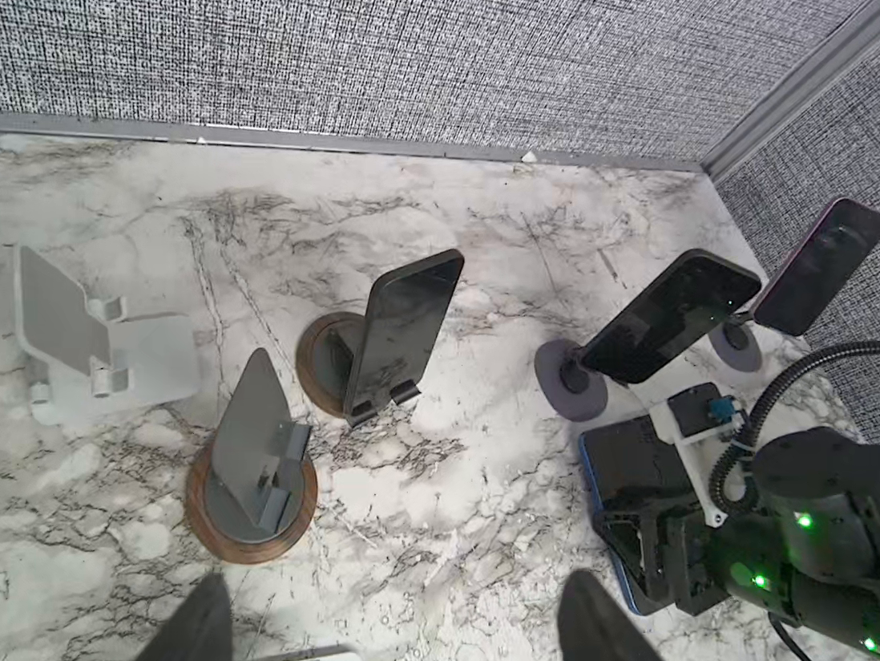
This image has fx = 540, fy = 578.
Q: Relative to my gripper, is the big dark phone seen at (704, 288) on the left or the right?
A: right
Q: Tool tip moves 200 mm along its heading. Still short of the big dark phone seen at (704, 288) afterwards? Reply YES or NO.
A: YES
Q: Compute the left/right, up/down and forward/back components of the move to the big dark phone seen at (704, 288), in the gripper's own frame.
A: right by 247 mm; down by 95 mm; forward by 312 mm
